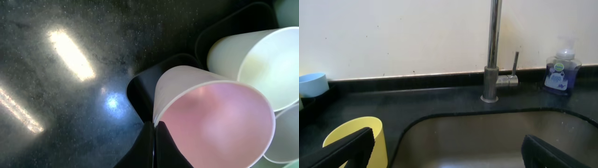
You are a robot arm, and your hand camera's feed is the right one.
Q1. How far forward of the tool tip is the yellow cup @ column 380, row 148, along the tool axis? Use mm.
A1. 81 millimeters forward.

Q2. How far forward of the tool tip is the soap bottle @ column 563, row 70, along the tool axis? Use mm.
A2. 314 millimeters forward.

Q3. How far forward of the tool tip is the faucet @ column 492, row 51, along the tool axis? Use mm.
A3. 300 millimeters forward.

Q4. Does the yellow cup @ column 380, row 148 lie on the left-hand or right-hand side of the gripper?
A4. Confirmed: left.

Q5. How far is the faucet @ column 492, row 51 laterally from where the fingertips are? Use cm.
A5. Close to 10.3 centimeters right.

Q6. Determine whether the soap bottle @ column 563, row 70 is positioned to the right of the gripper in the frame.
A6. yes

